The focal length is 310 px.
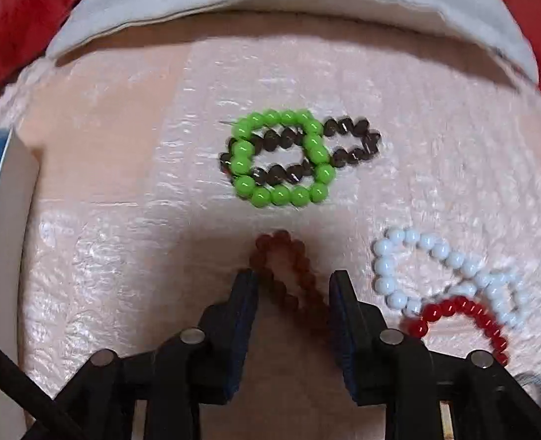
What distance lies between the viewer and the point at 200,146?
0.152 meters

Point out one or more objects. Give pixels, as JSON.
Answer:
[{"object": "overlapping dark brown bracelet", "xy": [354, 138]}, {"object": "bright red bracelet", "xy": [463, 306]}, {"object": "dark red bracelet", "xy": [289, 280]}, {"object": "green bracelet", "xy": [282, 195]}, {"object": "white tray", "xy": [5, 265]}, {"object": "white bracelet", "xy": [443, 255]}]

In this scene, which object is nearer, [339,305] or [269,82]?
[339,305]

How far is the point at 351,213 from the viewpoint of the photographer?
0.147 metres

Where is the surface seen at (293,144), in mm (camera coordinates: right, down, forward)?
(12, -40, 158)

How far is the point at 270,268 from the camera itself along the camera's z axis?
0.133m

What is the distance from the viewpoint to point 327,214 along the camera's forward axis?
0.145m

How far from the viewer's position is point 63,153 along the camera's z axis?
0.142 metres

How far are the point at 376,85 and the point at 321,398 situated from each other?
0.192 meters

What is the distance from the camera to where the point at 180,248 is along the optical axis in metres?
0.131

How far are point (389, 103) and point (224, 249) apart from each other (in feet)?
0.468

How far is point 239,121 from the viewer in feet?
0.484

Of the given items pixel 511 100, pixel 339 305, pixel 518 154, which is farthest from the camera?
pixel 511 100

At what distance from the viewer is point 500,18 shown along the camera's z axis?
0.161m

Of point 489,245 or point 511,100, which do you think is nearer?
point 489,245

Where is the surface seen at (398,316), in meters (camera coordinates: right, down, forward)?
(0.059, 0.046, 0.128)

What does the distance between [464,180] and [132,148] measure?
0.199m

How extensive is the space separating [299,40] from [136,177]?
152 millimetres
